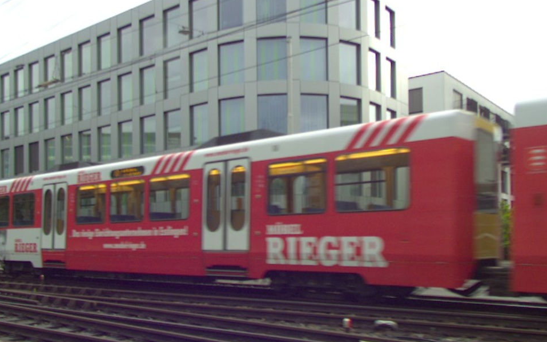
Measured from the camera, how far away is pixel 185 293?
1424 cm

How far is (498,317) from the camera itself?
9.51 meters

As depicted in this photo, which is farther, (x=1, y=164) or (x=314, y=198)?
(x=1, y=164)

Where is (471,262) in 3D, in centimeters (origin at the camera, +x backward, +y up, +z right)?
(-964, -148, 322)

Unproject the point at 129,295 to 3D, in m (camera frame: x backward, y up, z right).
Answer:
(-13.58, -2.98, -3.53)

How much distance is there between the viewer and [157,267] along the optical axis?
14.2 meters

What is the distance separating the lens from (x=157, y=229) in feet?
46.8

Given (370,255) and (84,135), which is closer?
(370,255)

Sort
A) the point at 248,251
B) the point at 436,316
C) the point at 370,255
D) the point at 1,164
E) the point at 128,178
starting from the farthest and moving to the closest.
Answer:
1. the point at 1,164
2. the point at 128,178
3. the point at 248,251
4. the point at 370,255
5. the point at 436,316

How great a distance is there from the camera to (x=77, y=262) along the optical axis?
1706cm

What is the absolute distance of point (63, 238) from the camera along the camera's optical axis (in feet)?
54.9

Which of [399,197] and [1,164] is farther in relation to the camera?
[1,164]

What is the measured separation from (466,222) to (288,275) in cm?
370

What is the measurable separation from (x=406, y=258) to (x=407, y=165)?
134 inches

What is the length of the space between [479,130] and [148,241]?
8345 millimetres

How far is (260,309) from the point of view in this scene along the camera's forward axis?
37.9 feet

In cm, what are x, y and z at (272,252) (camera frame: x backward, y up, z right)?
(-1204, -168, -3)

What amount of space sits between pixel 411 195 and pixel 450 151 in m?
1.29

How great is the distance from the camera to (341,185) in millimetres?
13858

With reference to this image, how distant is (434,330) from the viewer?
8.38 metres

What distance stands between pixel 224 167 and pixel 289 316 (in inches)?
177

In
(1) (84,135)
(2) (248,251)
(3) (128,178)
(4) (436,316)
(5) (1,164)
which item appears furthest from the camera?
(5) (1,164)

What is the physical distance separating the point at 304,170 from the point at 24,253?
11.2 meters
